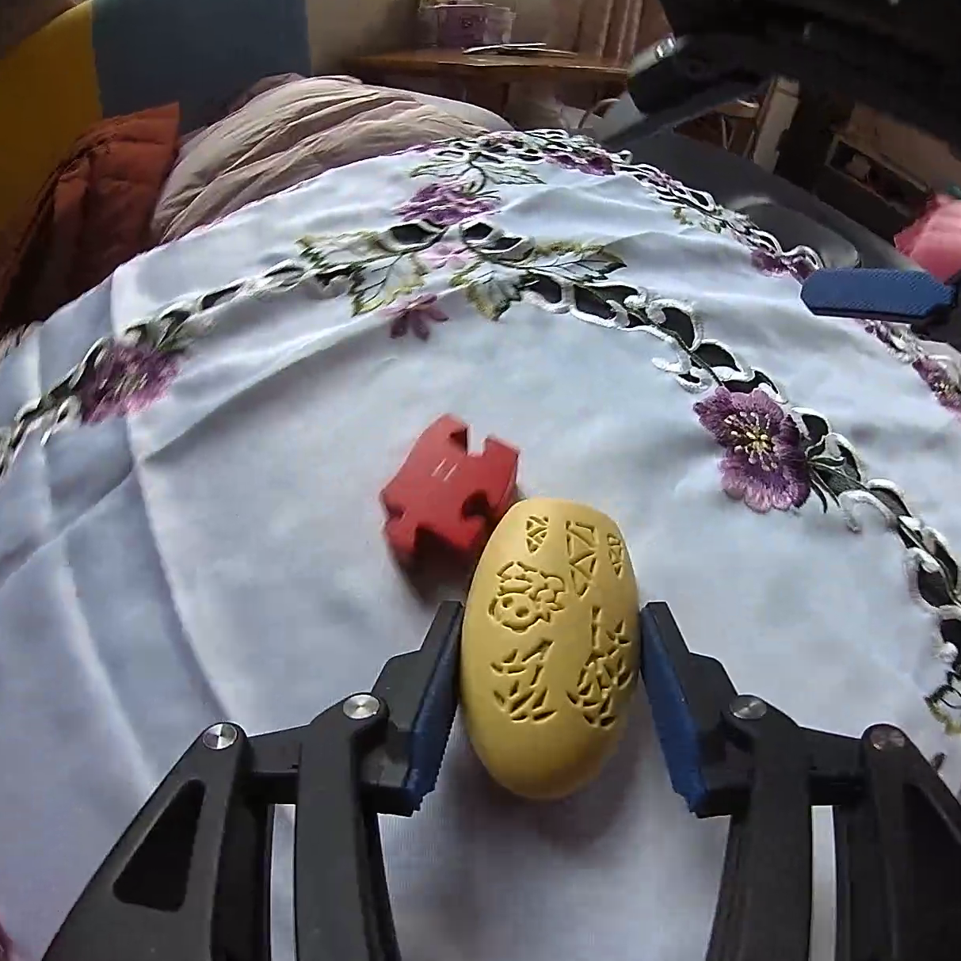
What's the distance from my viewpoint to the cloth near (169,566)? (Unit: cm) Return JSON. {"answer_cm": 11.8}
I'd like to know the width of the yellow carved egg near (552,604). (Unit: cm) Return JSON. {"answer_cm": 3.9}
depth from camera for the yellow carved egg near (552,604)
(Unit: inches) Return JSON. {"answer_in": 4.0}
